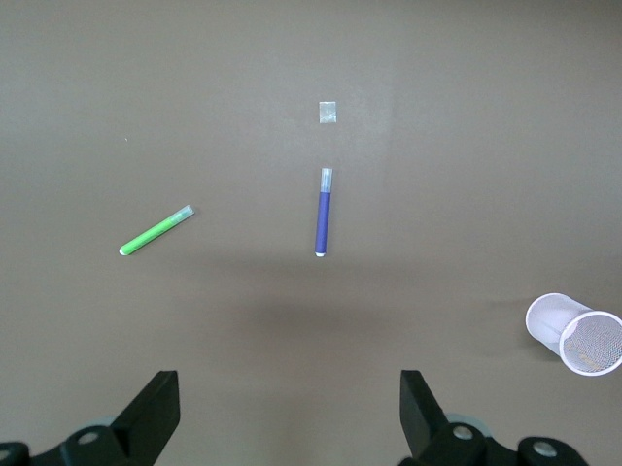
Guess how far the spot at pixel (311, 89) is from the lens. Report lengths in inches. 21.3 inches
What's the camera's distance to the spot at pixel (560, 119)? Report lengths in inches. 21.0 inches
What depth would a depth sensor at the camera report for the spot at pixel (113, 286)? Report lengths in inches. 23.5 inches
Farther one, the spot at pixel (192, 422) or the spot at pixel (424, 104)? The spot at pixel (192, 422)
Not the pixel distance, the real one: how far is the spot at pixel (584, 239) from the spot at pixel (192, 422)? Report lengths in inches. 26.9 inches
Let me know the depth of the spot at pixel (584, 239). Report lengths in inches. 21.9 inches
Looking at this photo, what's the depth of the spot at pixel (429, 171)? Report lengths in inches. 21.7 inches
